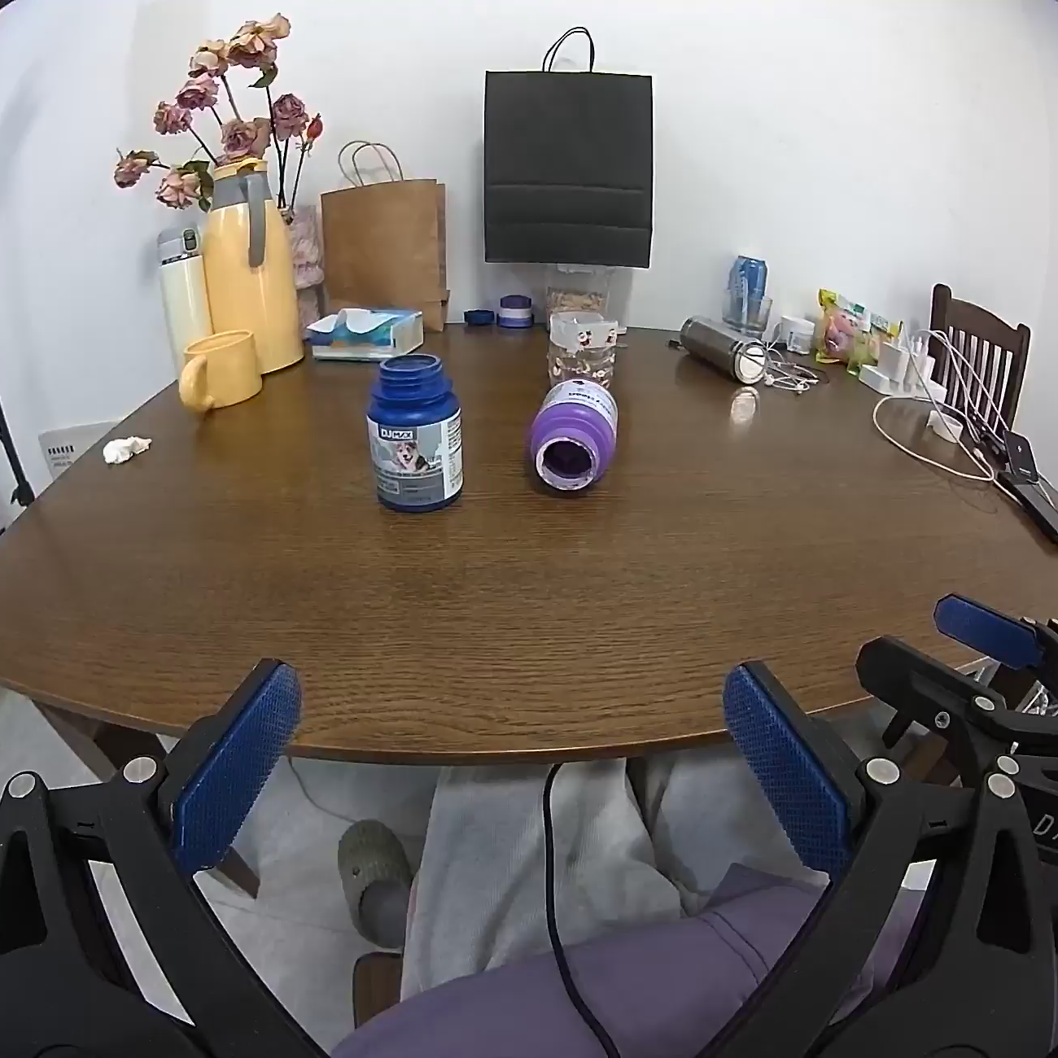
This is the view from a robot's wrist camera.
Q: open gripper how much for the blue bottle at <416, 442>?
A: 2.4 inches.
Q: Give the 3D distance separating the purple bottle at <574, 427> and the blue bottle at <416, 442>.
A: 4.2 inches.
Q: Sanity check: how long is the blue bottle at <416, 442> really?
A: 4.2 inches.
Q: Looking at the picture, what's the actual width of the purple bottle at <574, 427>?
A: 2.4 inches.
